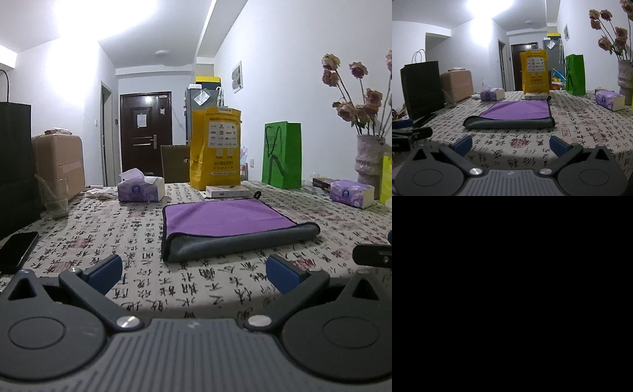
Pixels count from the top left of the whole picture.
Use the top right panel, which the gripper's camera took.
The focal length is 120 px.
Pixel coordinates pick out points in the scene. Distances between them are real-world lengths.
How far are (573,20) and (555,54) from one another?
1573 mm

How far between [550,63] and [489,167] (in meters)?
3.356

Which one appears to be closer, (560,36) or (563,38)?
(563,38)

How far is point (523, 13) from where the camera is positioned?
2.973 m

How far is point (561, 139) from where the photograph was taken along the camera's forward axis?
26.8 cm

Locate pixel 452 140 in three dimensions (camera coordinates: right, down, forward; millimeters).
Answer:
(-181, 123, 307)

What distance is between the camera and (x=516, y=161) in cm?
22.5

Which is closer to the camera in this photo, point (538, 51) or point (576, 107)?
point (576, 107)

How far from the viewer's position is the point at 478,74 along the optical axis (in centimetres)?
325.8

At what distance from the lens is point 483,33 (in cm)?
299.9

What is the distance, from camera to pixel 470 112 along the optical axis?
1.834ft

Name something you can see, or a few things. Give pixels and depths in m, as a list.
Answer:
- folded purple-grey towel [511,115]: 0.457 m

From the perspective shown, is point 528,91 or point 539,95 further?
point 528,91

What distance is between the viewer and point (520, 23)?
380.7 cm

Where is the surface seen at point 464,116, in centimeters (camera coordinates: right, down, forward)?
(-21.8, 8.1, 51.1)

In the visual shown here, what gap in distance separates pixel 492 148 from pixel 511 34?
5234 millimetres

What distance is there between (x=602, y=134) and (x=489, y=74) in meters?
3.180

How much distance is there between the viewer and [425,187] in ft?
0.102
